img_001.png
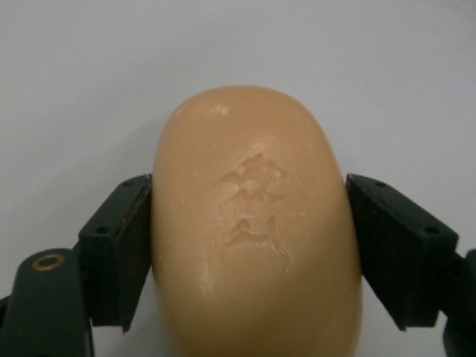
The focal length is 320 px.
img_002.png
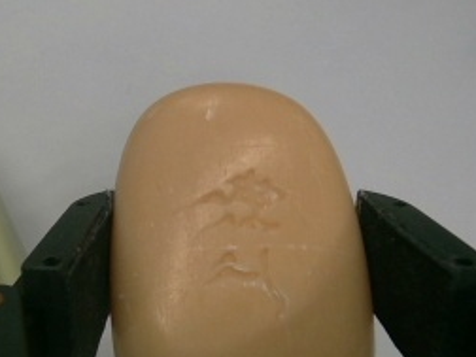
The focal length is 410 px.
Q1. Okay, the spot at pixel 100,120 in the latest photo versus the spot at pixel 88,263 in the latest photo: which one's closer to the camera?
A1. the spot at pixel 88,263 in the latest photo

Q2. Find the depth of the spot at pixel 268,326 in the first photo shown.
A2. about 0.072 m

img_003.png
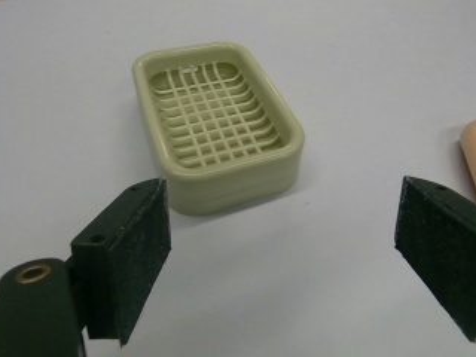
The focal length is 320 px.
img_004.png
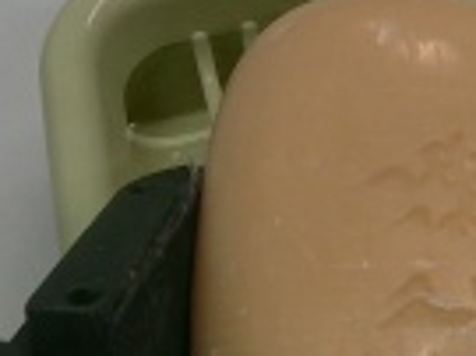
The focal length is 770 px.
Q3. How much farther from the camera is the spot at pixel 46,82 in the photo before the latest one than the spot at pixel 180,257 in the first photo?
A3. 0.179 m

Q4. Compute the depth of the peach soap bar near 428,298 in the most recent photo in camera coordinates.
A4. about 0.076 m

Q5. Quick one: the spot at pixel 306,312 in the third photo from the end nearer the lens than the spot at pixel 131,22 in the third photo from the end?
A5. yep

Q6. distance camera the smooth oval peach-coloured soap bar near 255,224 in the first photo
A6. about 0.079 m

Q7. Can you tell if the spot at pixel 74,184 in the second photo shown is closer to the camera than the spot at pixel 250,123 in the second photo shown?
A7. nope

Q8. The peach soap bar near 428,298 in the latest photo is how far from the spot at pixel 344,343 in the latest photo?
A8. about 0.010 m

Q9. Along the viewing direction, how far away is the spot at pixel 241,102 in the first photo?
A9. about 0.096 m

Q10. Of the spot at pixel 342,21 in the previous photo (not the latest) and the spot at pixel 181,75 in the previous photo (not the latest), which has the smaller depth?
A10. the spot at pixel 181,75 in the previous photo (not the latest)

